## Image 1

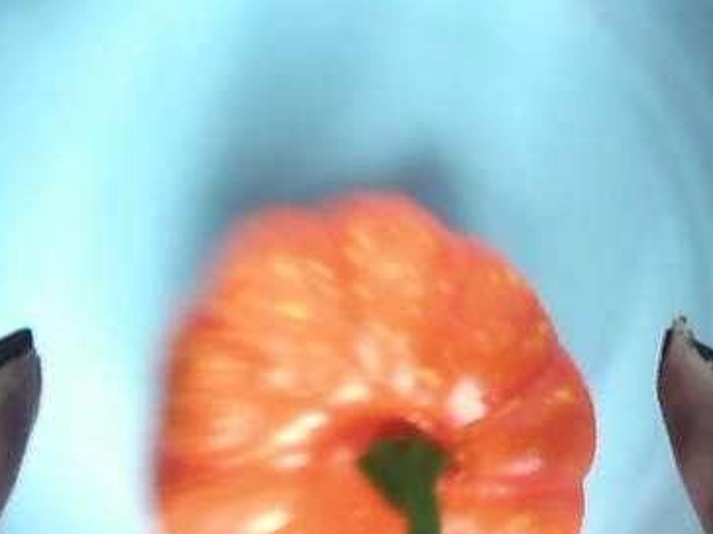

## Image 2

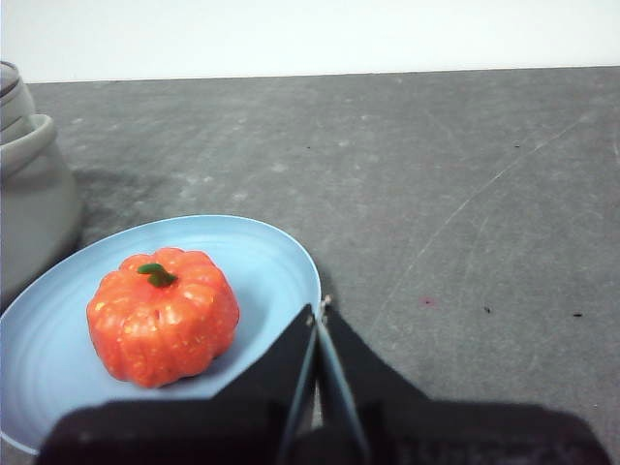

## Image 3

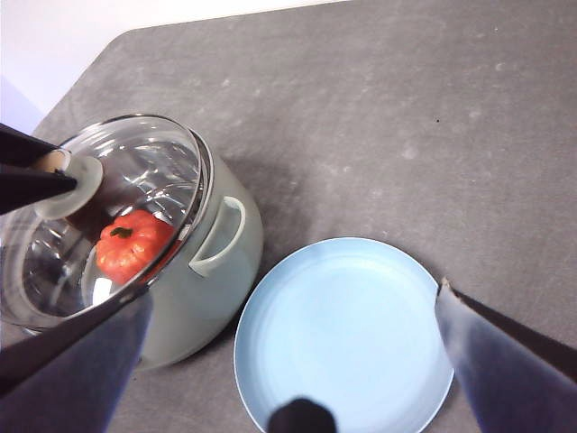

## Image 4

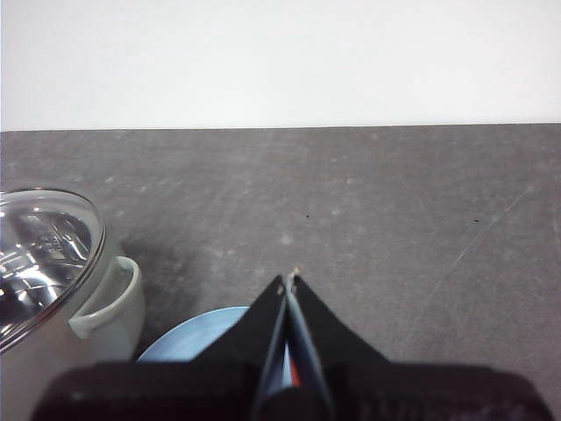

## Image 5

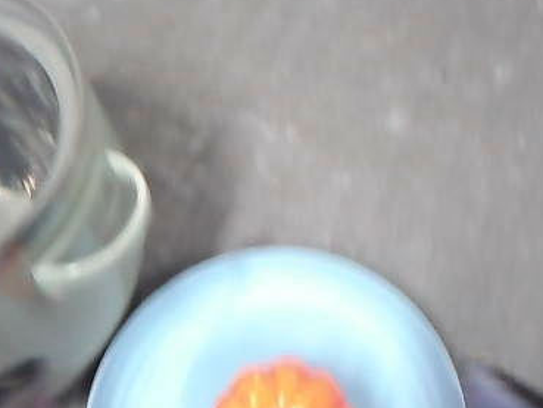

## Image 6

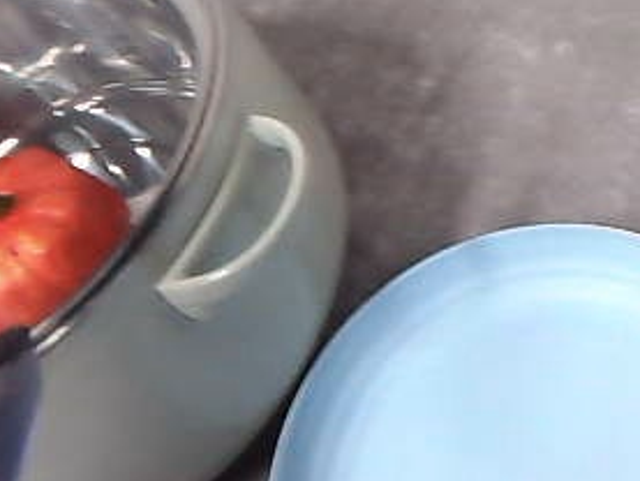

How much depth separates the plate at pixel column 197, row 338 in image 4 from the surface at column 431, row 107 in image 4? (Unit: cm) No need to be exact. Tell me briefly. The surface at column 431, row 107 in image 4 sits 33 cm further back.
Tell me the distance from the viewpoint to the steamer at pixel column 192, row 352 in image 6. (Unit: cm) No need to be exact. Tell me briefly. Looks like 37 cm.
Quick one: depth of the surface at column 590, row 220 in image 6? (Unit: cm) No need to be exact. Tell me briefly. It's 43 cm away.
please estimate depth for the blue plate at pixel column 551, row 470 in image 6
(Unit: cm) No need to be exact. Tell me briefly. The depth is 39 cm.
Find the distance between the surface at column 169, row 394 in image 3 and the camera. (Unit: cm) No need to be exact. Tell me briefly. Looks like 41 cm.
